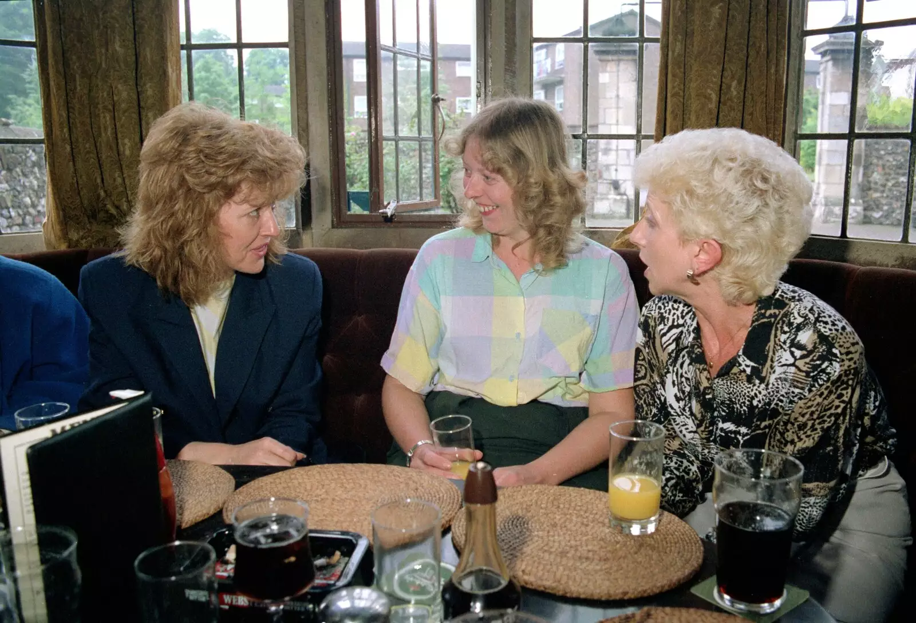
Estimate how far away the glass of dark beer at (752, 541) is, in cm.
103.8
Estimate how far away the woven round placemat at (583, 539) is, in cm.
111.2
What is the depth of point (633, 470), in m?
1.200
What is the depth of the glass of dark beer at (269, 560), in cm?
89.1
